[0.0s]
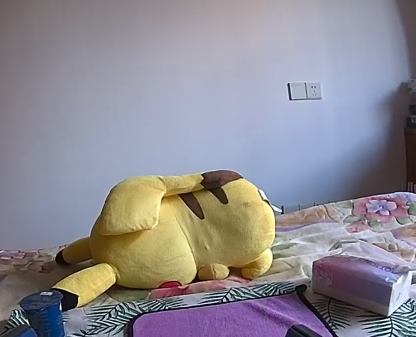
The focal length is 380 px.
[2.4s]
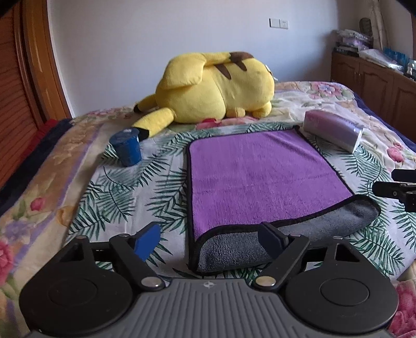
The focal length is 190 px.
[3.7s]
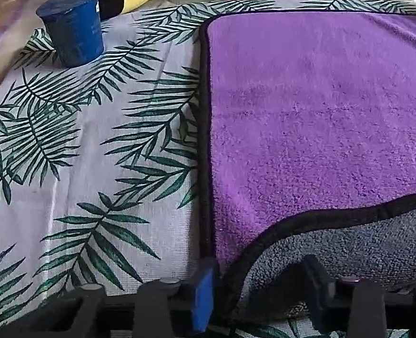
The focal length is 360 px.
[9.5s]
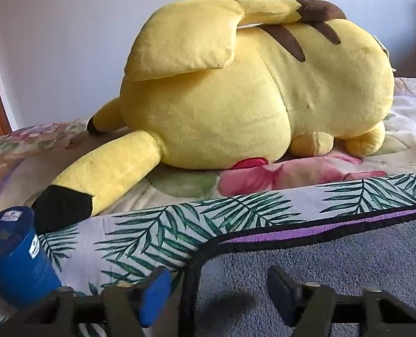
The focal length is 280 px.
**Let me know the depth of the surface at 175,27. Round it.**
About 0.3 m.

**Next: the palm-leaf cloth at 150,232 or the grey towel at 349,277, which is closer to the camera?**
The grey towel.

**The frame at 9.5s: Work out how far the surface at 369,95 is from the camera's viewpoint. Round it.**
About 0.3 m.

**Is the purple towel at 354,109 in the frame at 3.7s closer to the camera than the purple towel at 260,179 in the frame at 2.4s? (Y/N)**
Y.

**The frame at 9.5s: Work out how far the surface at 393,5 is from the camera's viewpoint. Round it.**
About 1.1 m.

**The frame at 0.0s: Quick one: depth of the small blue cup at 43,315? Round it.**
About 0.5 m.

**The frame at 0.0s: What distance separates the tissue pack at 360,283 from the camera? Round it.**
About 0.5 m.

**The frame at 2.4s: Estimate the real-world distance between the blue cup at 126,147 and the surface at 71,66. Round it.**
About 1.6 m.

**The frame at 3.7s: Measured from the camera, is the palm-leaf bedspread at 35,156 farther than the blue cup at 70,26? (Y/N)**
N.

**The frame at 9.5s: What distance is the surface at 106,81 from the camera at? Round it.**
About 1.3 m.

